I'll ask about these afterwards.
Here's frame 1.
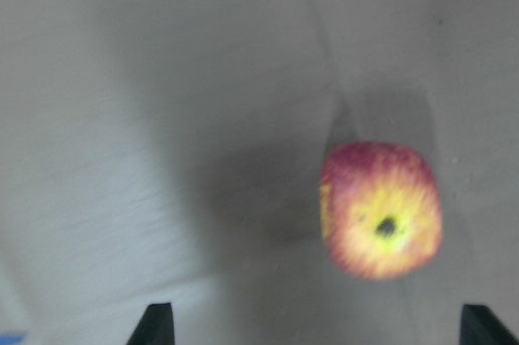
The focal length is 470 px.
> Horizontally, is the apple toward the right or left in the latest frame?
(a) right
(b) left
a
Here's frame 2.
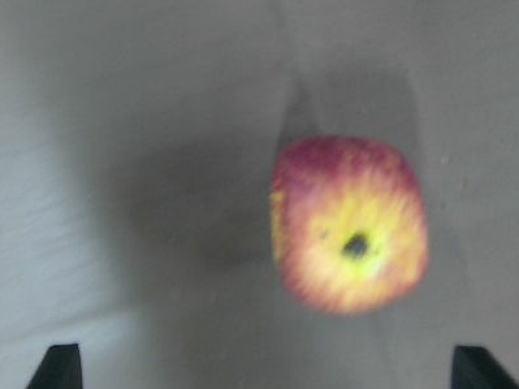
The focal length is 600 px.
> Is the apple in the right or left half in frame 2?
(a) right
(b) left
a
